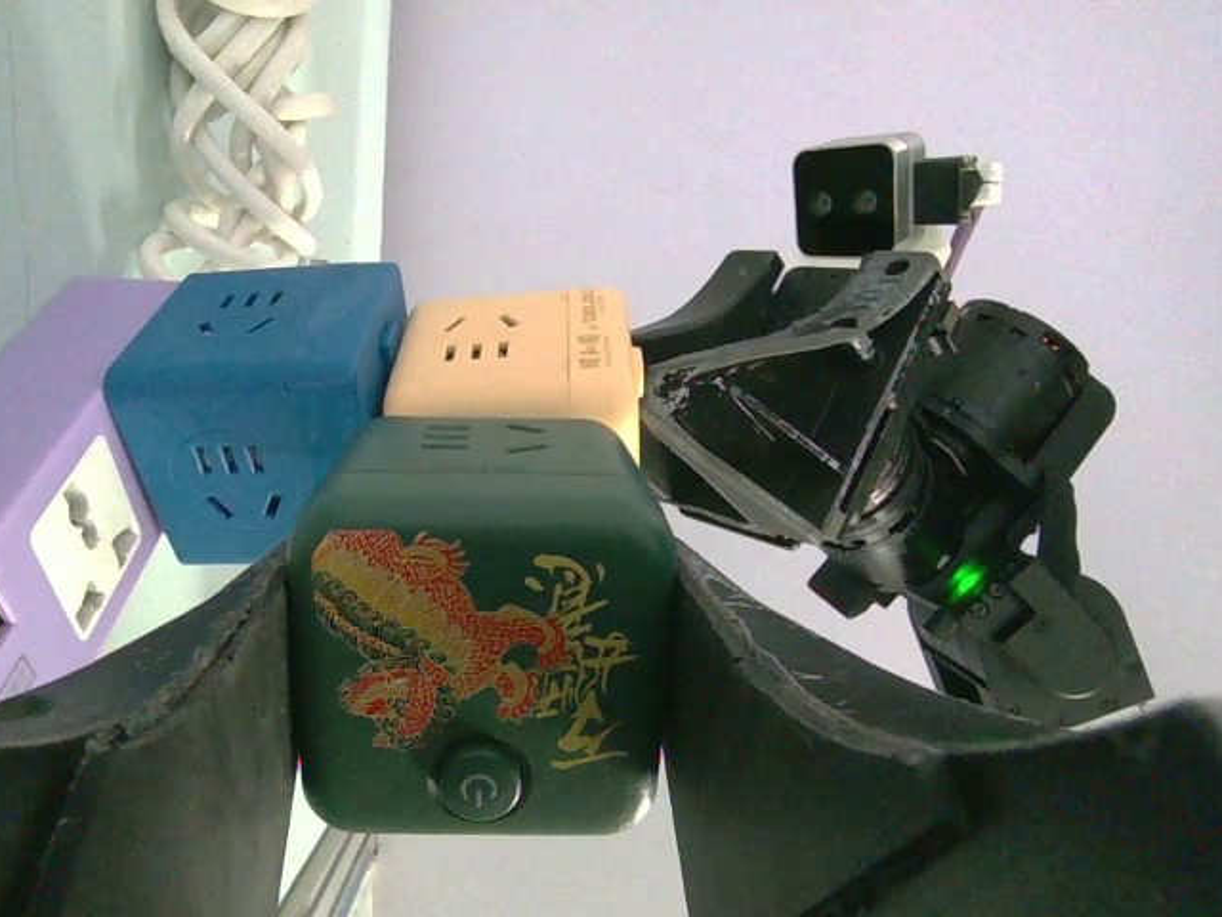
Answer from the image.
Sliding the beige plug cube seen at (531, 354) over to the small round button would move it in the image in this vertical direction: down.
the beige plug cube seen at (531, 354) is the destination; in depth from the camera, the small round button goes farther
